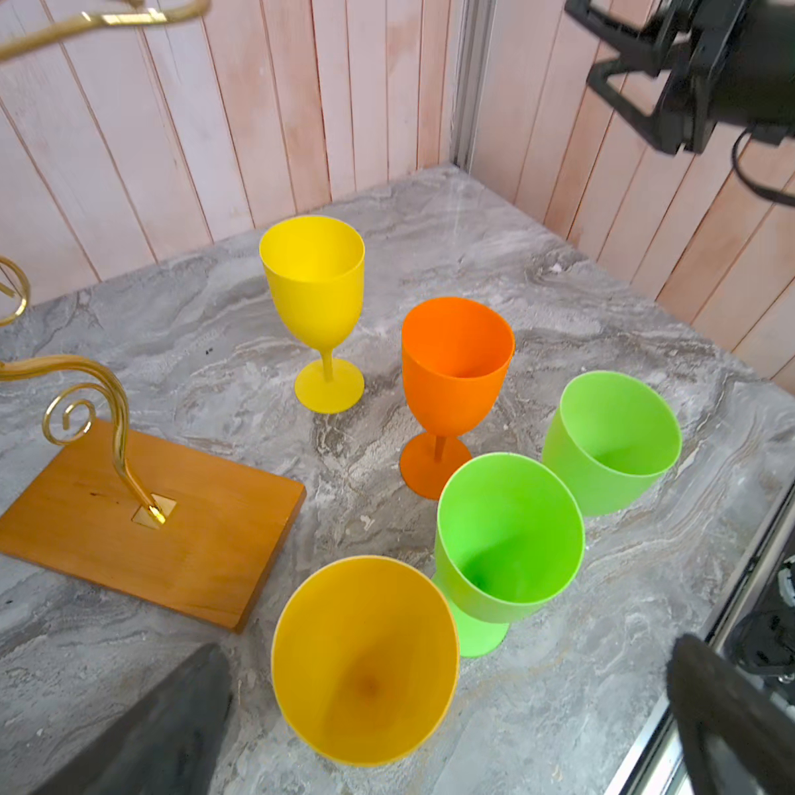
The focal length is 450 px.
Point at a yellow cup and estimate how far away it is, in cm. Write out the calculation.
Location: (312, 246)
Endpoints: (303, 217), (352, 405)
Apparent size = √((352 − 303)² + (405 − 217)²) = 194 px
Real size ≈ 18.4 cm
Depth = focal length × real size ÷ apparent size = 450 × 18.4 ÷ 194 = 42.7 cm
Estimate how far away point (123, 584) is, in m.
0.34
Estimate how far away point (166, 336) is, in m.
0.51
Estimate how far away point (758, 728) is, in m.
0.07
